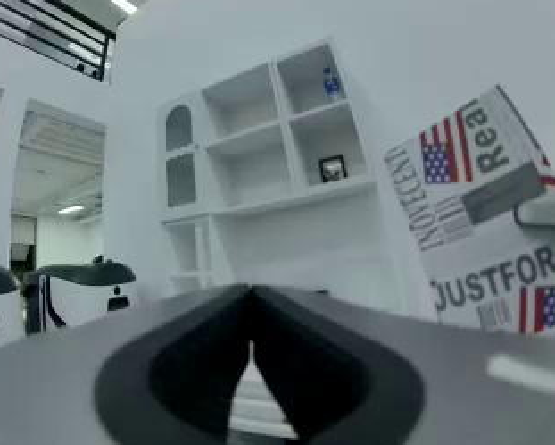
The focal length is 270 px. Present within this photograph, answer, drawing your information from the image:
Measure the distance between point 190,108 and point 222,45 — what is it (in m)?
0.76

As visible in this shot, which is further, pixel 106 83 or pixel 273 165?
pixel 106 83

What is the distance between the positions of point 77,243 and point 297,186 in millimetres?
8296

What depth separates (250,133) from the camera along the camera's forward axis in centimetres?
115.1

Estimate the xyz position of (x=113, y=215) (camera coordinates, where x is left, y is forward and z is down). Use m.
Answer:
(1.401, 2.082, -0.007)

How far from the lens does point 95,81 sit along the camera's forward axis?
205.0cm

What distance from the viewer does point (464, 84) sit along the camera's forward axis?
1.05m

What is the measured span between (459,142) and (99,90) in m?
2.95

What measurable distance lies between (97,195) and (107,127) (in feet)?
11.12

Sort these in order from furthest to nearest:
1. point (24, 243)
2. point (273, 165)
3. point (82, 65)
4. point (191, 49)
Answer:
point (24, 243)
point (82, 65)
point (191, 49)
point (273, 165)

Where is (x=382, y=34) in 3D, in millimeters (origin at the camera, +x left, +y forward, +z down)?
(-608, 1192, -972)

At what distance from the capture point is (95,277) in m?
1.36

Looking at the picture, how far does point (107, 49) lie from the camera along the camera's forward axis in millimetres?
2380

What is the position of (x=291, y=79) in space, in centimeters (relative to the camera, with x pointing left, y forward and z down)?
(-8.8, 123.6, -71.6)

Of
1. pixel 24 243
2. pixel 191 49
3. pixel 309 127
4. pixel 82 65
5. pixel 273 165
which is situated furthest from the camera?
pixel 24 243

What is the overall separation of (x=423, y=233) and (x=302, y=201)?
0.90m

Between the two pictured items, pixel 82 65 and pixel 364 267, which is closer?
pixel 364 267

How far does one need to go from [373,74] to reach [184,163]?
108.2 cm

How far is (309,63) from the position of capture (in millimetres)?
1130

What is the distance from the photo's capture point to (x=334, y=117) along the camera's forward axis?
1.12 meters

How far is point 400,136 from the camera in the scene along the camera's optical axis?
1187 millimetres

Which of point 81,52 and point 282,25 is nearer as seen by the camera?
point 282,25

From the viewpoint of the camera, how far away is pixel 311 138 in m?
1.29
